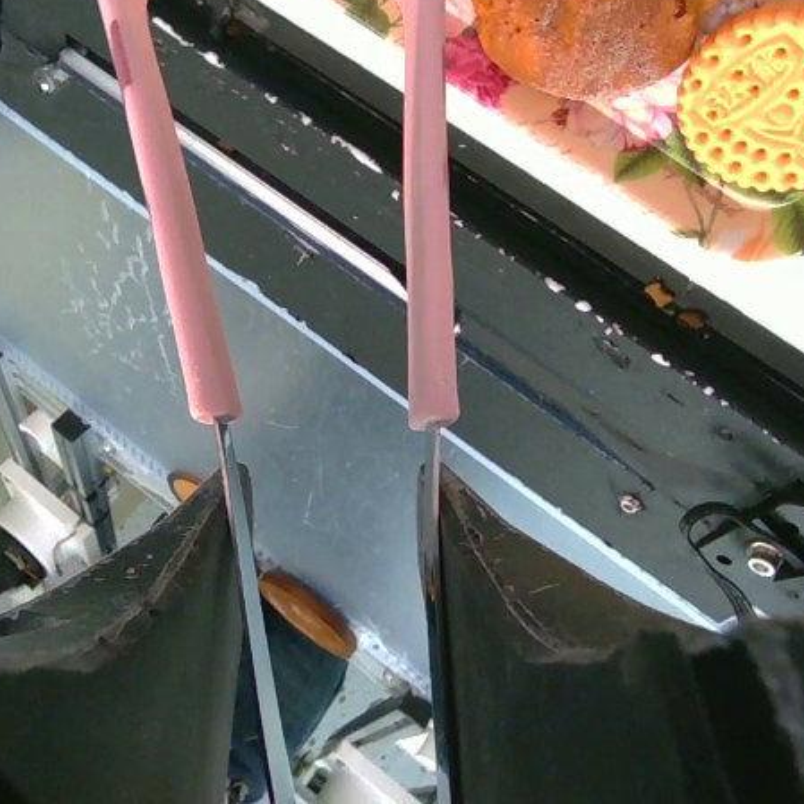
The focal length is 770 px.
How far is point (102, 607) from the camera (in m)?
0.078
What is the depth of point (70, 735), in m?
0.053
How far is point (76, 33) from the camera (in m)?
0.359
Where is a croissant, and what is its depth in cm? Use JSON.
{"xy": [591, 8], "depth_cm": 18.5}
